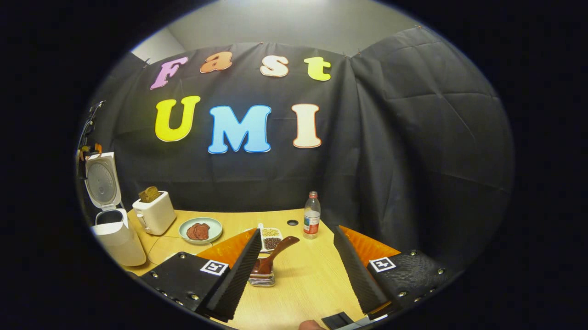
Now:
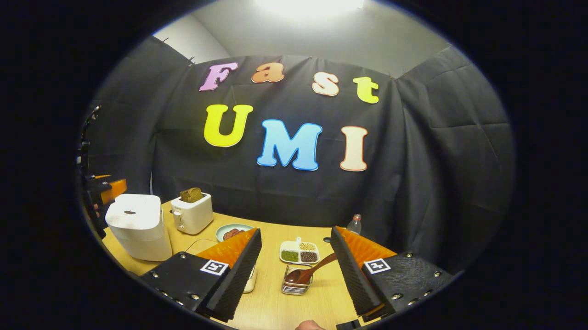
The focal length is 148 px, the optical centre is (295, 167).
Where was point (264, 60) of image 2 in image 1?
[214, 50]
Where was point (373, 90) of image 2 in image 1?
[325, 68]
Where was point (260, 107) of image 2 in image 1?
[208, 96]
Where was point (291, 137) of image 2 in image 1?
[240, 121]
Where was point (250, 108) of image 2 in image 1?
[197, 98]
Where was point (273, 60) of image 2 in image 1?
[222, 49]
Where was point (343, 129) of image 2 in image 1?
[293, 107]
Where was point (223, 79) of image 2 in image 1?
[173, 75]
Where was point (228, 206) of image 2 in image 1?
[187, 201]
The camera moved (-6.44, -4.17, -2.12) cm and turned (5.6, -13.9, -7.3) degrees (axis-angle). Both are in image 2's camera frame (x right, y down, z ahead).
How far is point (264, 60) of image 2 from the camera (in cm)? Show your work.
Match in image 1: (214, 50)
Lens distortion: too large to triangulate
Depth by eye ≈ 81.1 cm
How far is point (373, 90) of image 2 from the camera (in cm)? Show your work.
Match in image 1: (325, 68)
Lens distortion: too large to triangulate
Depth by eye ≈ 84.3 cm
